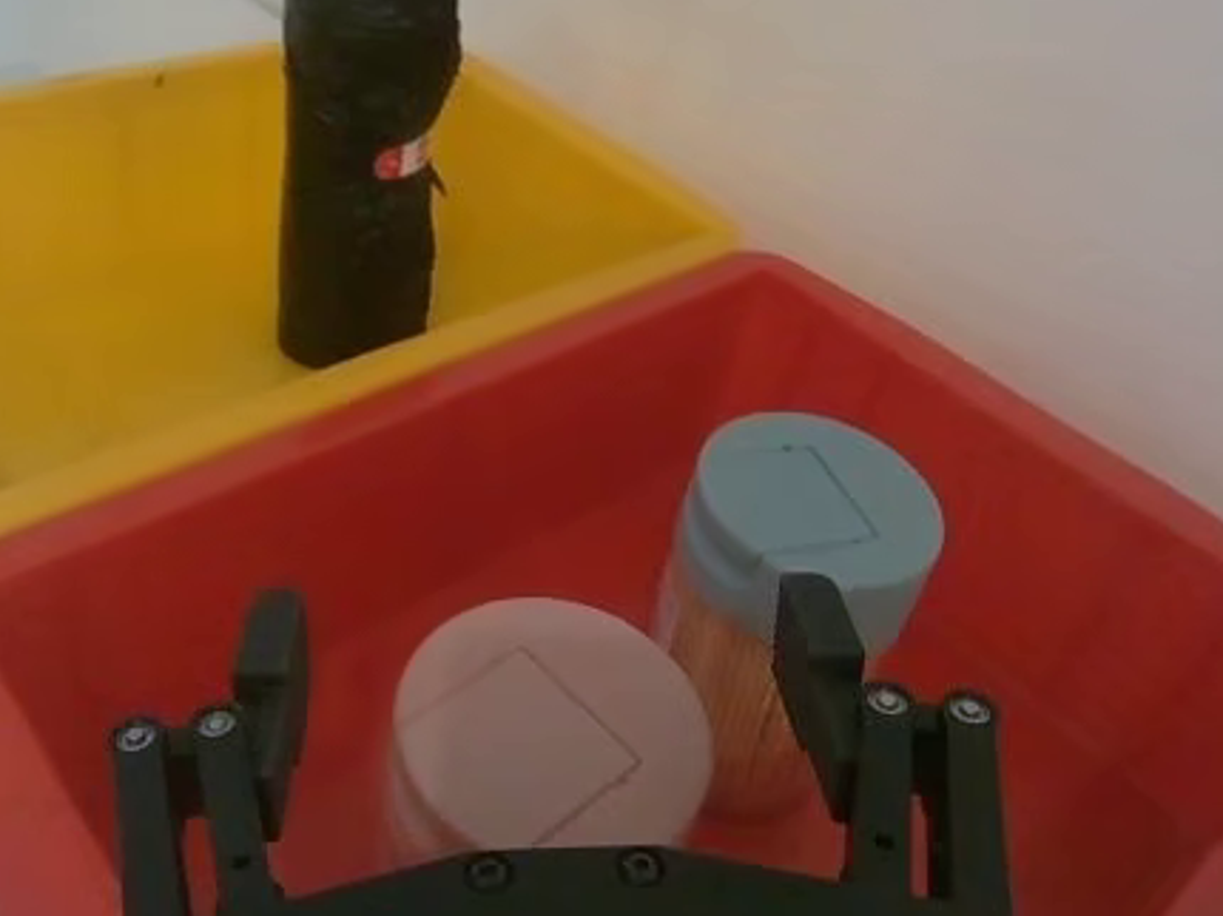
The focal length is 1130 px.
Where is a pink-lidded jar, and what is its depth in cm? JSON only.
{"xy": [516, 738], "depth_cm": 16.9}
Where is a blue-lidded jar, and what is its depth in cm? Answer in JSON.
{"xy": [809, 522], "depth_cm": 21.6}
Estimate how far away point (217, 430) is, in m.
0.23
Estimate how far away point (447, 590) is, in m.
0.29
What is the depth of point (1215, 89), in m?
0.28
